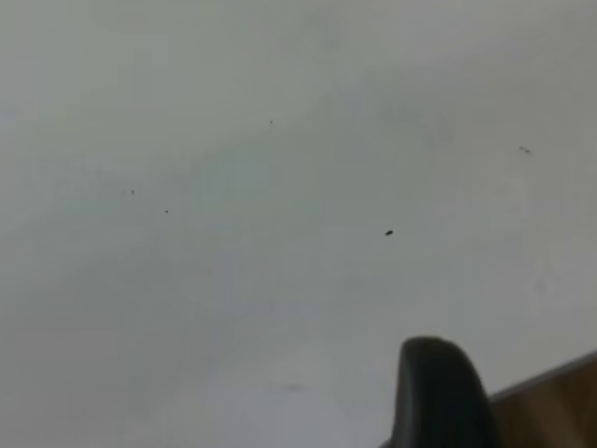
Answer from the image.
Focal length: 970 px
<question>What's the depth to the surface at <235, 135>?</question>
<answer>49.2 centimetres</answer>
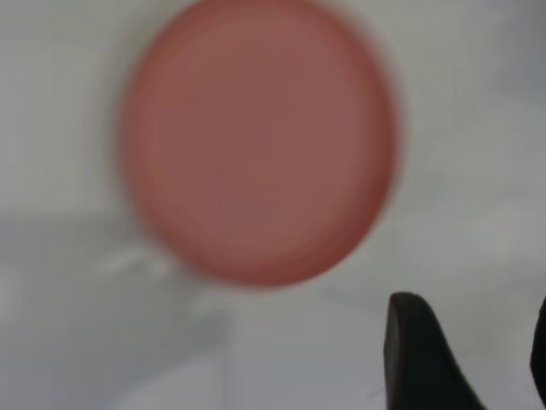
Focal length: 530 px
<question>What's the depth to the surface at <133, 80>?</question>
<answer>34.8 centimetres</answer>
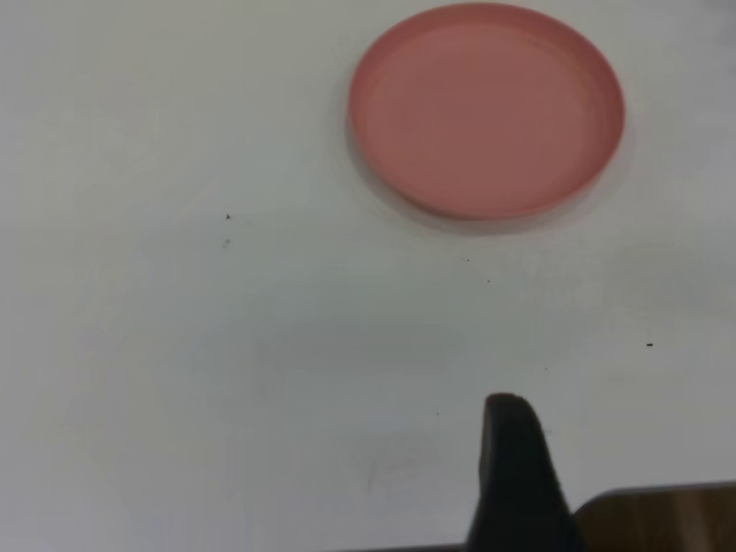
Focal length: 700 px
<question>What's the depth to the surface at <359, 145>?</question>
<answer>50.4 centimetres</answer>
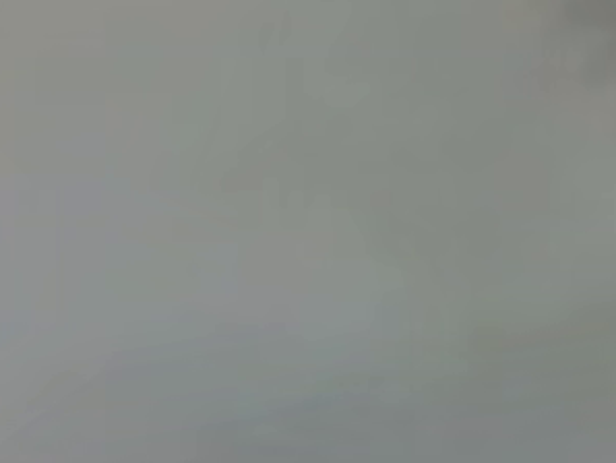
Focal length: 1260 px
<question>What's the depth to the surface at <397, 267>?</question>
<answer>55.1 centimetres</answer>
